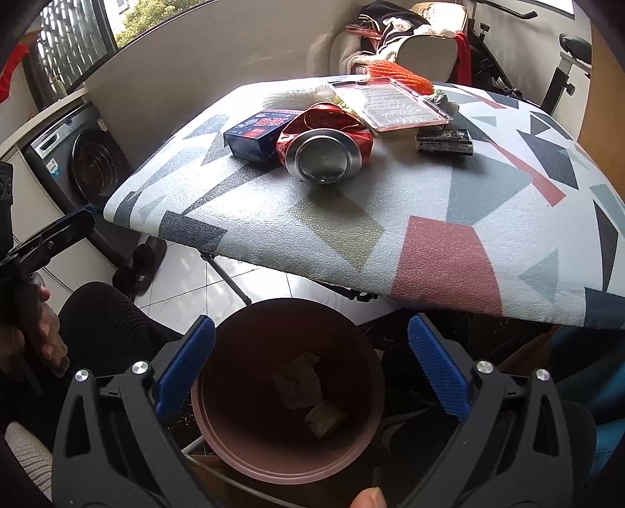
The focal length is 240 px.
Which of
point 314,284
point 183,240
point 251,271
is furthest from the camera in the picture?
point 251,271

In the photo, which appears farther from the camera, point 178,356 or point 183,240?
point 183,240

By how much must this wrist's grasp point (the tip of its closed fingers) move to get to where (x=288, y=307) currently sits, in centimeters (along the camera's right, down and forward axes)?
(-3.7, 4.5, 21.0)

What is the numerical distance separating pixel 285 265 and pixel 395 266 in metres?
0.09

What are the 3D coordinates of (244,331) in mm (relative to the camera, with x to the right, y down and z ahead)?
(-106, 124, 349)

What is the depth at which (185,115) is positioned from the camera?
1.05 meters

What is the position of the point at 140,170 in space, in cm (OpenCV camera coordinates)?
(-36.5, -16.9, 39.4)

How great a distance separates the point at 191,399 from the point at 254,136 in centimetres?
35.1

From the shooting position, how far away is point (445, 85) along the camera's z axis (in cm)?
40.2

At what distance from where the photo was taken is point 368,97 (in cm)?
26.4

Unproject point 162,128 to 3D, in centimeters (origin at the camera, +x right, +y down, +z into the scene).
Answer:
(-86.6, -70.2, 105.4)

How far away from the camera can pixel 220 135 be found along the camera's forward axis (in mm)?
380

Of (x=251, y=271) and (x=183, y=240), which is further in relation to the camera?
(x=251, y=271)

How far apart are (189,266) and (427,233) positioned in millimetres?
932

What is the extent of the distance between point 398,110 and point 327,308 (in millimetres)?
268

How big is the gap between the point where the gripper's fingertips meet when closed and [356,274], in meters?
0.05

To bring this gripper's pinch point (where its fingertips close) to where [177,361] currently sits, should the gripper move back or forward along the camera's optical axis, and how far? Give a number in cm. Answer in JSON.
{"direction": "back", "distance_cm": 5.5}

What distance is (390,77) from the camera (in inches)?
11.70

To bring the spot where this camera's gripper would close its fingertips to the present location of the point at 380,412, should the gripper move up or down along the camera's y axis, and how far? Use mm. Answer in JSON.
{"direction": "down", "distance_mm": 149}

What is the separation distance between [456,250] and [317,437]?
1.332 feet

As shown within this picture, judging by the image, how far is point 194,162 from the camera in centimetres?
33.2

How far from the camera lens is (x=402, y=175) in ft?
0.71

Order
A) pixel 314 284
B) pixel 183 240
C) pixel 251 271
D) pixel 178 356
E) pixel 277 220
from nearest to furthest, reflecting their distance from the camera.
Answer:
pixel 178 356
pixel 277 220
pixel 183 240
pixel 314 284
pixel 251 271

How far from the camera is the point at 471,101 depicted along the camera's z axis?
12.93 inches

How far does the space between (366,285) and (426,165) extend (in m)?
0.15

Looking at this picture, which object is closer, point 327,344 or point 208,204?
point 208,204

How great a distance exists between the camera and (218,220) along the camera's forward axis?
228 mm
